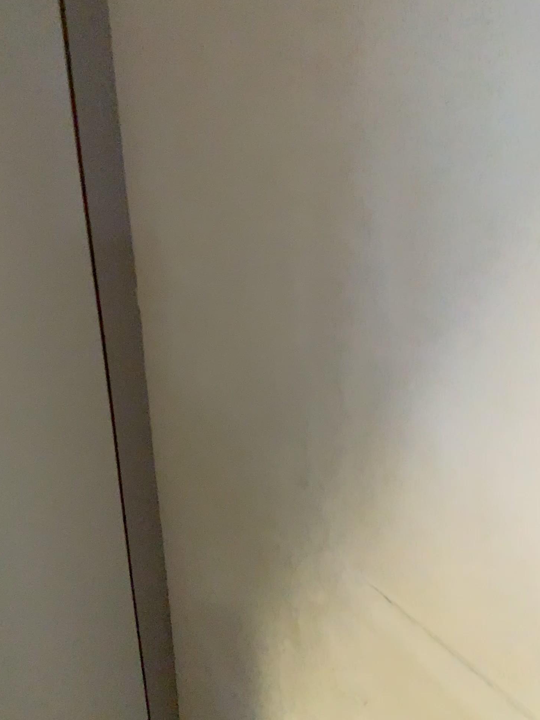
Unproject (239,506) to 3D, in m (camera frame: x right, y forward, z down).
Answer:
(-0.03, 0.60, 0.14)

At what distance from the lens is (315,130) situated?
1.22 feet

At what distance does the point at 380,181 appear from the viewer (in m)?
0.33

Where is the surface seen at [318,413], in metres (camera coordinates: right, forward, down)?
(0.03, 0.44, 0.04)

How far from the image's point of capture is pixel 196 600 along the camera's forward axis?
764 millimetres

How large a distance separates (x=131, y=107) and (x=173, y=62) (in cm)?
11

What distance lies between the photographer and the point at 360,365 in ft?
1.27

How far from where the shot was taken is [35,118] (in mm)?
594

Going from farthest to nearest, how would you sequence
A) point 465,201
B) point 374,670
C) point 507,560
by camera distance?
point 374,670 > point 507,560 > point 465,201

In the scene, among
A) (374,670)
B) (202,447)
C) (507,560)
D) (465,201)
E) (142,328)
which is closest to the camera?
(465,201)

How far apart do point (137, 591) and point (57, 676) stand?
142mm

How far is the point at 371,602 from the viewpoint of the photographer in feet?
1.41

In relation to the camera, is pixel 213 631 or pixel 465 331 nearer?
pixel 465 331

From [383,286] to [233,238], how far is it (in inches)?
7.1

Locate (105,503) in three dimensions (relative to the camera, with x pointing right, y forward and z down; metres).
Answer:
(-0.21, 0.78, 0.18)

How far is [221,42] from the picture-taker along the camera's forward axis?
45cm

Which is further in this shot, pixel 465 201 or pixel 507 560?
pixel 507 560

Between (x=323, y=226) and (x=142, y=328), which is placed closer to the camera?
(x=323, y=226)

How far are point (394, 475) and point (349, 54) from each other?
0.25 m

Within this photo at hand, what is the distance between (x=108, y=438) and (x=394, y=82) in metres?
0.57

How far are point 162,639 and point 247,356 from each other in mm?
578

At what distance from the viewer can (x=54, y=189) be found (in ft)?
2.06

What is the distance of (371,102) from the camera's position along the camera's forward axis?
12.9 inches
